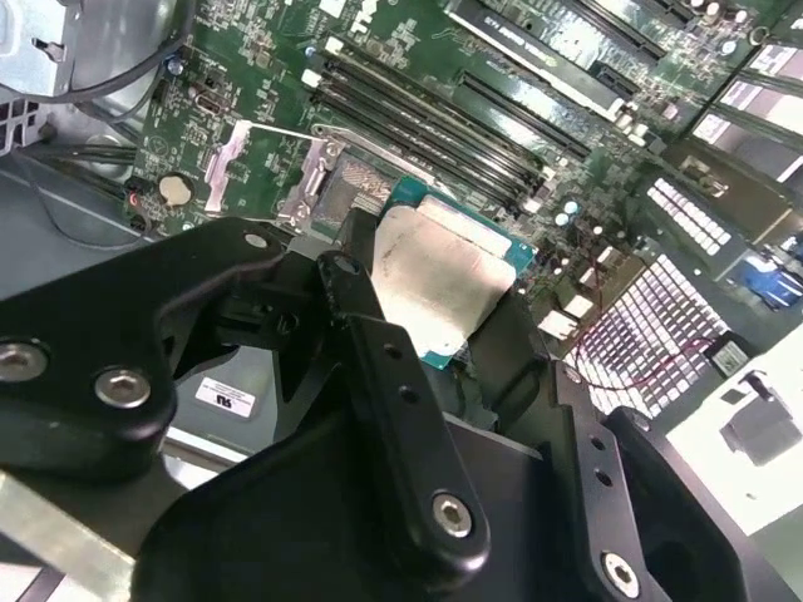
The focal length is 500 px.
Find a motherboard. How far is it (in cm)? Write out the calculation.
Pixel: (531, 109)
Opposite edges: (141, 149), (664, 149)
Apparent size = 664 - 141 = 523 px
Physical size: about 30.1 cm
Depth = focal length * physical size / apparent size = 500 * 30.1 / 523 = 28.8 cm
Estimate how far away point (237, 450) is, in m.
0.242
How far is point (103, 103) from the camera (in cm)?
31.3
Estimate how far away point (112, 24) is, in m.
0.287
